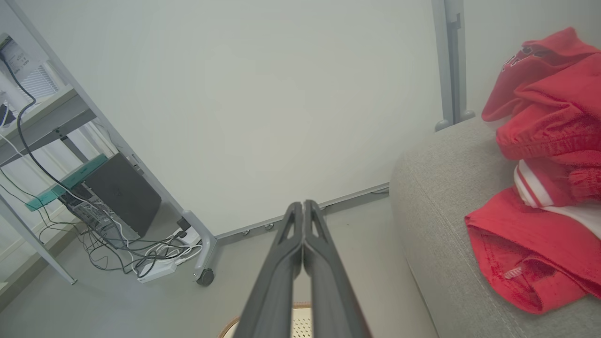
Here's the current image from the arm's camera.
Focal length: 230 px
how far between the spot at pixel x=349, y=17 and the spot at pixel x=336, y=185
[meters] 0.492
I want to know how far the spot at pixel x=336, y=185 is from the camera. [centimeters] 82.8
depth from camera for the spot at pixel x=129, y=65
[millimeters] 611
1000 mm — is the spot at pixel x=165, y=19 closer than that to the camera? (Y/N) Y
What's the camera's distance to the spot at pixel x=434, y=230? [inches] 12.4
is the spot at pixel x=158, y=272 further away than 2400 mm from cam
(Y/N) N
